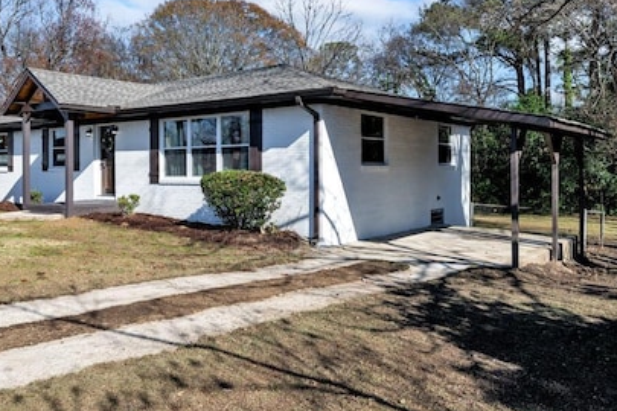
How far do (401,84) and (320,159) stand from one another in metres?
20.2

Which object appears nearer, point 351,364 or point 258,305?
point 351,364

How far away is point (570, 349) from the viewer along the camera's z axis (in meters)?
5.22

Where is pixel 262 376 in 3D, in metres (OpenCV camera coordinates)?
(-0.35, 1.28, 4.25)

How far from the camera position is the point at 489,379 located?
444cm

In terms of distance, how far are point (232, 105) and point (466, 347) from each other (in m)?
8.29

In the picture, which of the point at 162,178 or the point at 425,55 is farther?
the point at 425,55

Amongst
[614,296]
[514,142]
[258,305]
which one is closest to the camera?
[258,305]

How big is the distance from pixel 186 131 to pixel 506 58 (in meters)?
18.7

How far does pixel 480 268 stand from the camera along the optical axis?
9024 mm

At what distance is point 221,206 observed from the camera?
11.5 m

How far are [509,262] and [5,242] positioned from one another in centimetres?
915

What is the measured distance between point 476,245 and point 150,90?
11.2m

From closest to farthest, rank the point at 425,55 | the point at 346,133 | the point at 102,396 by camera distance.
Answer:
the point at 102,396, the point at 346,133, the point at 425,55

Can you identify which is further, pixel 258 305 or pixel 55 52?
pixel 55 52

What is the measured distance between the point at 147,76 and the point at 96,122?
18.7 metres

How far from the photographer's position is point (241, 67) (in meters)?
30.6

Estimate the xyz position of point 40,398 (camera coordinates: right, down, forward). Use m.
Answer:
(-1.78, 1.27, 3.70)

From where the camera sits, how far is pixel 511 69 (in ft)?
92.7

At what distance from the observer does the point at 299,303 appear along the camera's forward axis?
6523 millimetres

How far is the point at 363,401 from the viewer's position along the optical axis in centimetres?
391

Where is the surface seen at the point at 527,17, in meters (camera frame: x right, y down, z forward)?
(3.34, -2.87, 8.37)

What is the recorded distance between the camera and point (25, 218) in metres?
14.7
